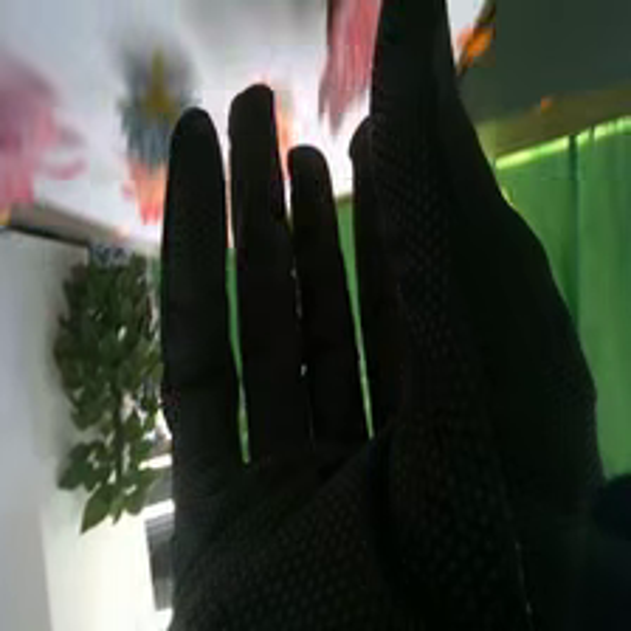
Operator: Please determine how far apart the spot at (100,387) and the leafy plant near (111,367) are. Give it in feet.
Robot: 0.4 ft or so.
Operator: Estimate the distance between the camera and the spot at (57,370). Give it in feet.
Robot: Approximately 8.0 ft.
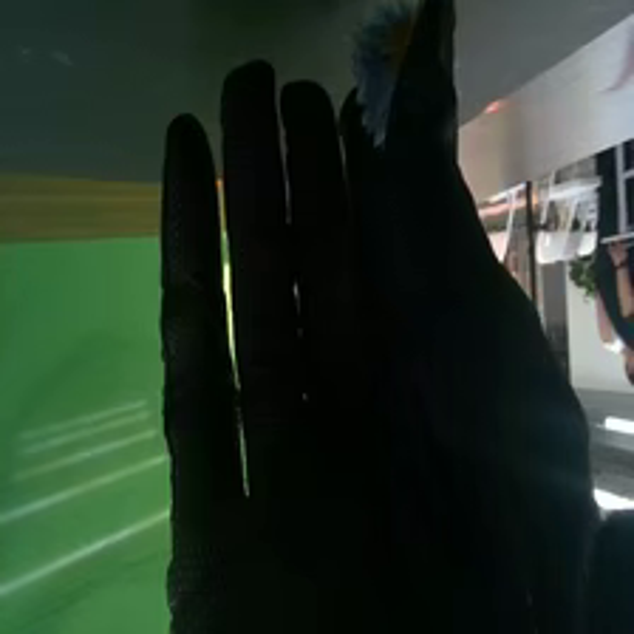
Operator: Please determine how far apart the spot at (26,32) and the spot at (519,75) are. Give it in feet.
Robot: 0.8 ft or so.
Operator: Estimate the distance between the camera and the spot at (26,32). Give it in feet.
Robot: Approximately 0.4 ft.
